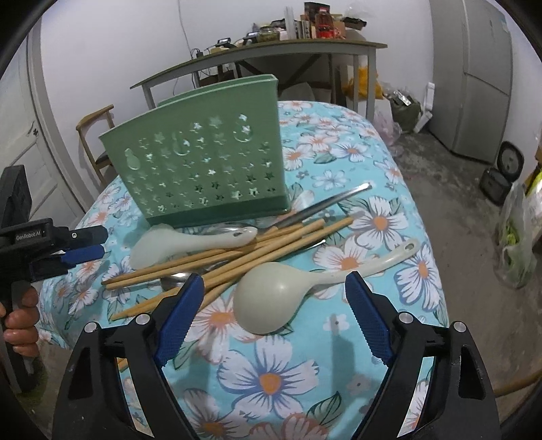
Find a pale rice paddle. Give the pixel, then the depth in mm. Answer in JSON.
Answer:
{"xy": [190, 244], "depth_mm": 190}

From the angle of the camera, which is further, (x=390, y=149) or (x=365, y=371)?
(x=390, y=149)

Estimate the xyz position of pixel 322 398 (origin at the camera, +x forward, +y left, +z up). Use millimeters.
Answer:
(101, -31, -119)

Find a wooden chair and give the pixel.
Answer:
[87,148]

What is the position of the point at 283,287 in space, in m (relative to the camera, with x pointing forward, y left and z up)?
(0.141, -0.004, -0.045)

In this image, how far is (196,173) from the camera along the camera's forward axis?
7.47 inches

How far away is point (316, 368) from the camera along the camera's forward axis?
0.115 metres

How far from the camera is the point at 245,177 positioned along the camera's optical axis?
199 mm

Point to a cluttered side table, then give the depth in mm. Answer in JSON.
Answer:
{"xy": [271, 51], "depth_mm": 596}

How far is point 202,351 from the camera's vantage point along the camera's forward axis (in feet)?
0.424

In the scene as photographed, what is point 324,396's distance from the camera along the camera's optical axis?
10.2cm

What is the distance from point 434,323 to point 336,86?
176.1 centimetres

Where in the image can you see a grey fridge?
(481,78)

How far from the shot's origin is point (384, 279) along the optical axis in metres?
0.155

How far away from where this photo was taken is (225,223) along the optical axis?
22.6cm

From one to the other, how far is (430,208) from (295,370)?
1.095 metres

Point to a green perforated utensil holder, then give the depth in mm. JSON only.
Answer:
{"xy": [203, 169], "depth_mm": 187}

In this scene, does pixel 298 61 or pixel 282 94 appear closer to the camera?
pixel 282 94

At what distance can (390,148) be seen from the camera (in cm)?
122.8

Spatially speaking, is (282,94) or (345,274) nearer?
(345,274)

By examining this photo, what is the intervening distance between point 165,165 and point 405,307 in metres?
0.249

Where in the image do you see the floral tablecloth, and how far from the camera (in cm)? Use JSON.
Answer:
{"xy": [271, 372], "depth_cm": 11.6}

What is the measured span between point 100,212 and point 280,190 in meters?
0.338
